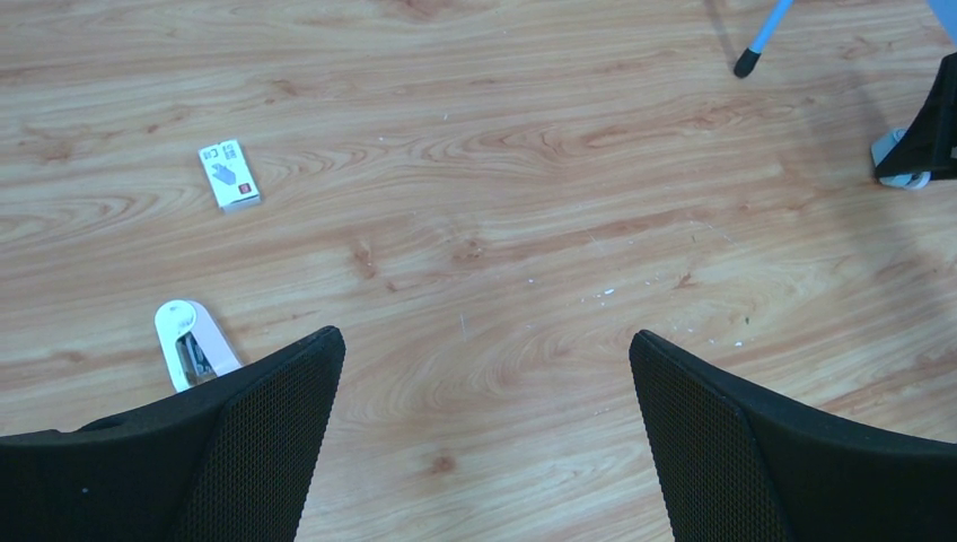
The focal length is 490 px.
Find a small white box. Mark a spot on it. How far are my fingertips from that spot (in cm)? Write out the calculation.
Where the fingertips would meet: pixel (484, 336), depth ≈ 14.9 cm
Small white box: pixel (220, 157), depth ≈ 38.9 cm
Ahead = object depth − fingertip depth = 38.9 − 14.9 = 24.0 cm
Right of the fingertips ≈ -21.4 cm
Down from the fingertips ≈ -11.4 cm
Straight-line distance = √(ahead² + right² + down²) = √(24.0² + (-21.4)² + (-11.4)²) = 34.1 cm
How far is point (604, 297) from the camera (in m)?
0.42
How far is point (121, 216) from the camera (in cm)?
37.7
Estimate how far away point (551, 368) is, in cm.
39.5
